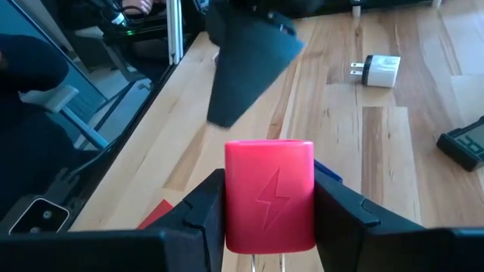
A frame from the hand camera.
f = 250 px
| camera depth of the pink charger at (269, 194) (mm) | 84 |
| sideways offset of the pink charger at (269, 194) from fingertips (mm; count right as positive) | -3 |
